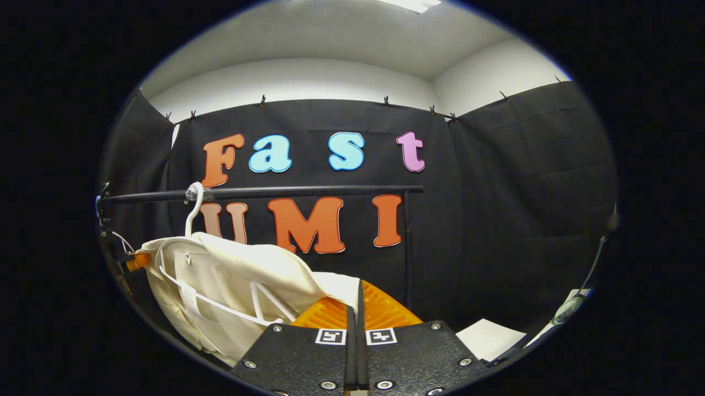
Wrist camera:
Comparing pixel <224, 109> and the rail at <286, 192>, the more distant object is pixel <224, 109>.
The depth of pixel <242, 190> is 24.4 centimeters.
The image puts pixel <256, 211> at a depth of 80.7 centimeters.
